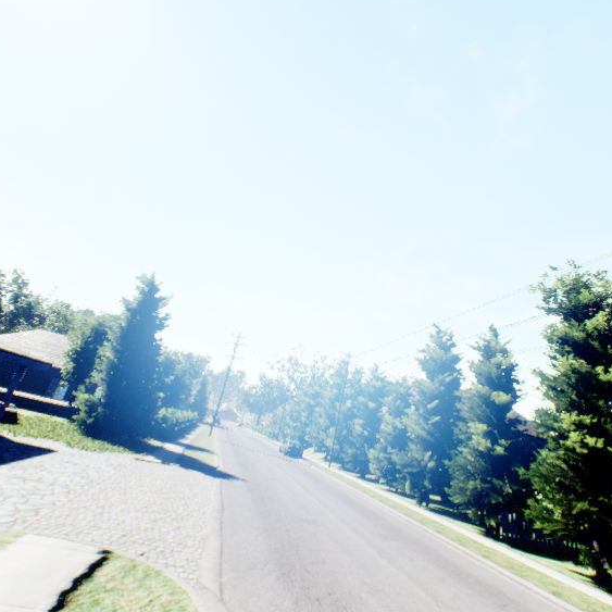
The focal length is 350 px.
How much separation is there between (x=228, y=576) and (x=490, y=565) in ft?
31.7

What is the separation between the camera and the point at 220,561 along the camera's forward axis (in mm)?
6626

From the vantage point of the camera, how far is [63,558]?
5.19 metres

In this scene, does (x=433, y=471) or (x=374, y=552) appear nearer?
(x=374, y=552)

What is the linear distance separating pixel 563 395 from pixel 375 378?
853 inches

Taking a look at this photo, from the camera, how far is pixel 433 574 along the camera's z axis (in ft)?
29.6

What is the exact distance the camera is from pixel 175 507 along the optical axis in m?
9.22

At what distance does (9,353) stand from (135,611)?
11.7 m

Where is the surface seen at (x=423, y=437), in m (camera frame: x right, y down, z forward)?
(7.77, 8.76, 23.26)

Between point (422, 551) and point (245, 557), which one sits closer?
point (245, 557)

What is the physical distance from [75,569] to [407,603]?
5847mm

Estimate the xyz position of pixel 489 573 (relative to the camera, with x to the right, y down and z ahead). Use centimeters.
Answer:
(545, 796, 1051)

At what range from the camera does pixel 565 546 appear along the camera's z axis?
1573cm

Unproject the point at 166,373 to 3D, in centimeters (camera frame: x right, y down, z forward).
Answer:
(-1072, 525, 2679)

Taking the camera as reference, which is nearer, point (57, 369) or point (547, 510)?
point (547, 510)

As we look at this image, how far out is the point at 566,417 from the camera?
13782 millimetres

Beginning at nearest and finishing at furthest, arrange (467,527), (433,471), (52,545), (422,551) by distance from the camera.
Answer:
(52,545)
(422,551)
(467,527)
(433,471)

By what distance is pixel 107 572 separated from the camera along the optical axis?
5.09 metres

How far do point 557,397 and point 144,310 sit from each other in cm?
2188

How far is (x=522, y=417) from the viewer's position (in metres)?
45.7

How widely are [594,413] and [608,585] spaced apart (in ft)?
18.9

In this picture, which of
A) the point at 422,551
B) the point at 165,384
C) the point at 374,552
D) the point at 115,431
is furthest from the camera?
the point at 165,384

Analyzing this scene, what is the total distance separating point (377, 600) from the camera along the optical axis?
6599mm
